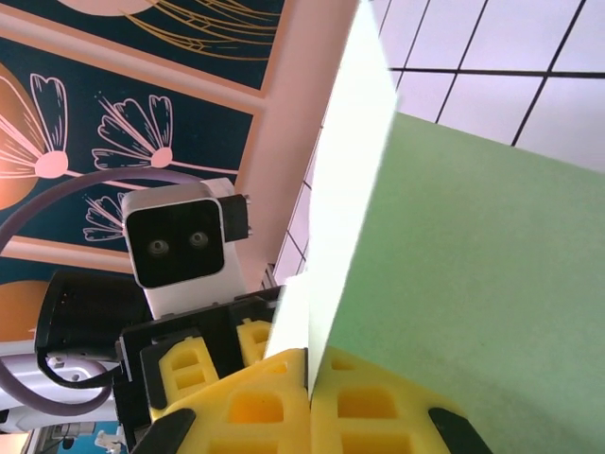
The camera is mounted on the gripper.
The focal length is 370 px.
- I'd like the distance from the camera to point (221, 313). Use cm. A rough figure will do. Tell me briefly.
- Estimated at 19 cm.
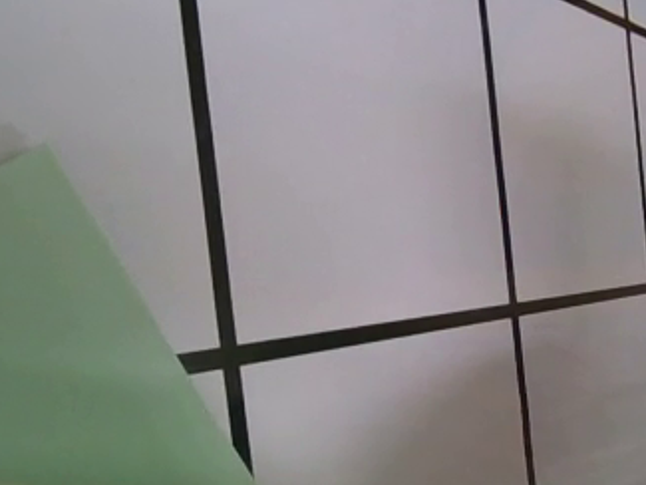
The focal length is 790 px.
- I'd like the distance from the camera to point (80, 169). Use cm. A rough figure will do. Tell me briefly.
- Estimated at 13 cm.
